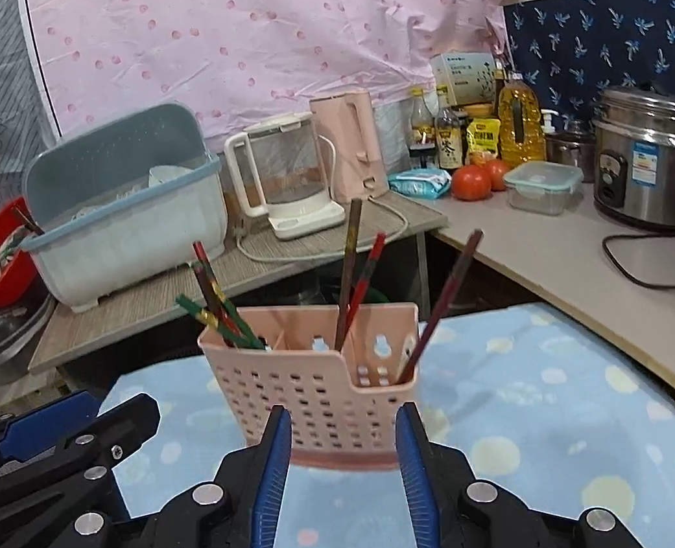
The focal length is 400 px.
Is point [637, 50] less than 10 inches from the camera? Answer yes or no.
No.
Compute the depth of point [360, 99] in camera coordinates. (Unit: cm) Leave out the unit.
75.4
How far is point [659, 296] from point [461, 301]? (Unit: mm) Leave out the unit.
518
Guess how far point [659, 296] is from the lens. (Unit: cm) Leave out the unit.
43.5
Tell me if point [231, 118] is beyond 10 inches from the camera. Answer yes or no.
Yes.
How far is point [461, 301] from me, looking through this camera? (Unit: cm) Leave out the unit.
92.6
